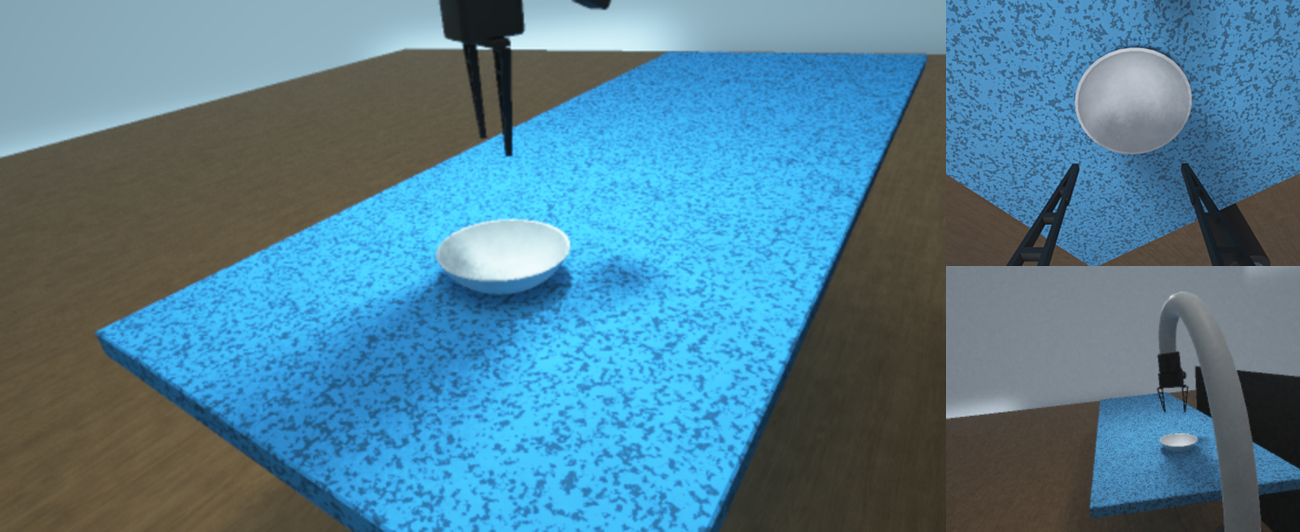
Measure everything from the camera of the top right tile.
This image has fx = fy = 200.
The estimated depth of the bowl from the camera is 25.0 centimetres.
